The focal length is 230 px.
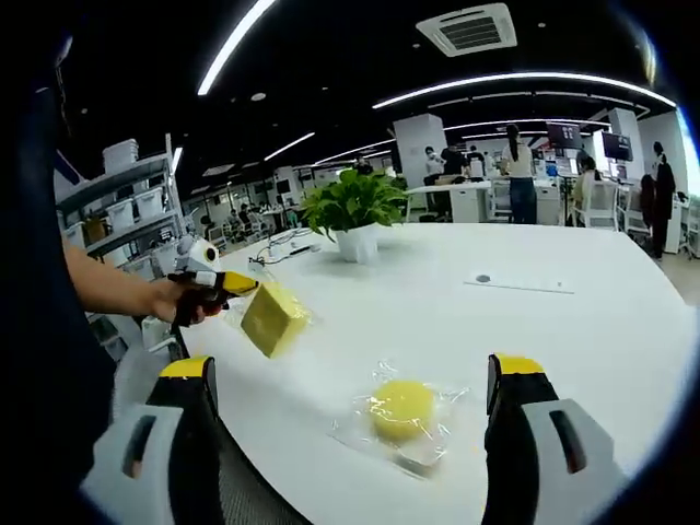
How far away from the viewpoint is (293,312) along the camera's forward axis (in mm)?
250

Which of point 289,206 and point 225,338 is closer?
point 225,338

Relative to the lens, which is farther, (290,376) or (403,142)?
(403,142)

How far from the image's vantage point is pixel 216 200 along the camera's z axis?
16.654ft

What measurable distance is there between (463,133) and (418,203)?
293.0cm

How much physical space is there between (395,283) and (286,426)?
45.3 cm

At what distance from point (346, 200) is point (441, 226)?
580mm

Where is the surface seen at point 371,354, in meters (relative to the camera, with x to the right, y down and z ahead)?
(0.034, 0.166, 0.374)

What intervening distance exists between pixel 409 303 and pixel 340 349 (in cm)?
19.3

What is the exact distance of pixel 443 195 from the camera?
321.9 centimetres

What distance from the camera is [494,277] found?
508mm

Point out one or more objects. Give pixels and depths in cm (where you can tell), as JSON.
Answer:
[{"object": "crinkled clear wrapper", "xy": [403, 410]}, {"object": "broad white counter", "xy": [569, 328]}, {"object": "clear plastic bag", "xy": [273, 317]}, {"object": "white pot", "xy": [358, 245], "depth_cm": 79.0}]

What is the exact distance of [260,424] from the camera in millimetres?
253

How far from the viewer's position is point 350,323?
18.93 inches

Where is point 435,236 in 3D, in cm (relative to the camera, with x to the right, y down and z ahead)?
(36.1, -9.4, 94.0)

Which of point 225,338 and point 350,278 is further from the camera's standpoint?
point 350,278

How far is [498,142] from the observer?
460.0 cm

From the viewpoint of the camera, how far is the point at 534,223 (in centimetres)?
196.1
